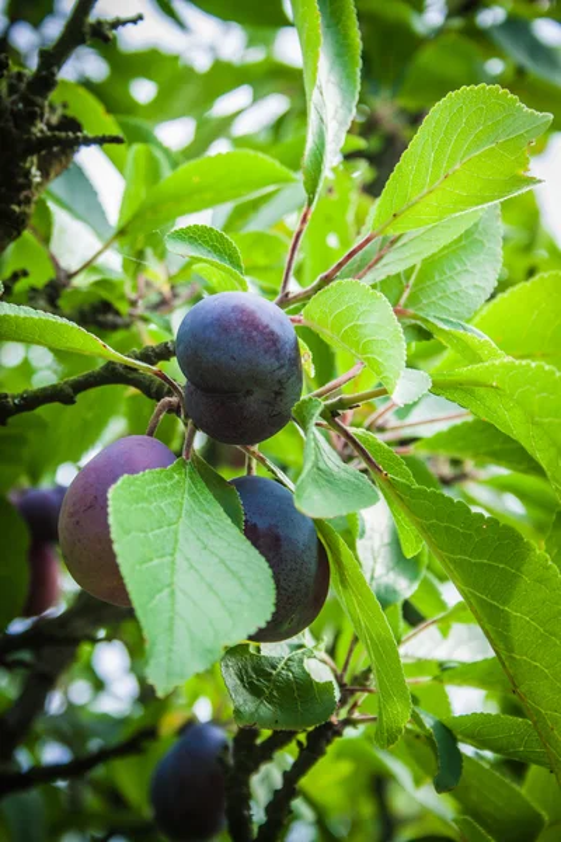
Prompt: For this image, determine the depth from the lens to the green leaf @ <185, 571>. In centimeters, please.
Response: approx. 31.8 cm

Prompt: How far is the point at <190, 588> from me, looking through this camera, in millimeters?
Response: approx. 315 mm

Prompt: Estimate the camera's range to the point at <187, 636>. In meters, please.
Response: approx. 0.306 m

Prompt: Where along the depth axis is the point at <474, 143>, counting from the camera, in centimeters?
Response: approx. 36.7 cm

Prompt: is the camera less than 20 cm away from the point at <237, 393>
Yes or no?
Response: no

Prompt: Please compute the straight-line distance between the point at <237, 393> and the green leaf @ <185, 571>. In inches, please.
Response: approx. 2.0 in

